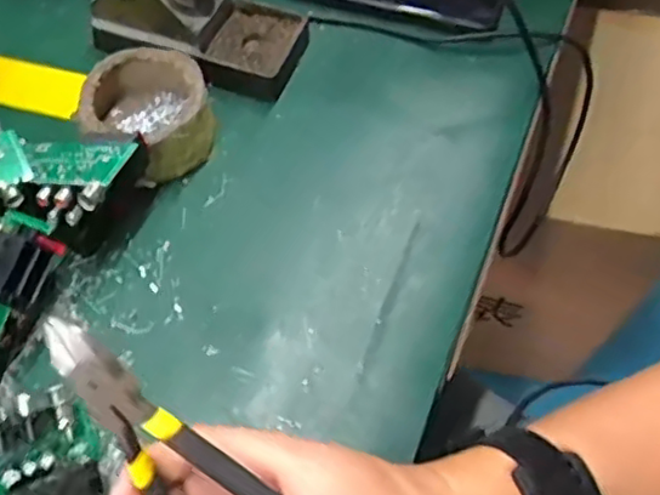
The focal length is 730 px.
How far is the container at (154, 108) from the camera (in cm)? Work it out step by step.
Endpoints: (75, 118), (215, 118)
Real size: about 9.3 cm
Apparent size = 215 - 75 = 140 px
Distance = focal length * real size / apparent size = 730 * 9.3 / 140 = 48.5 cm
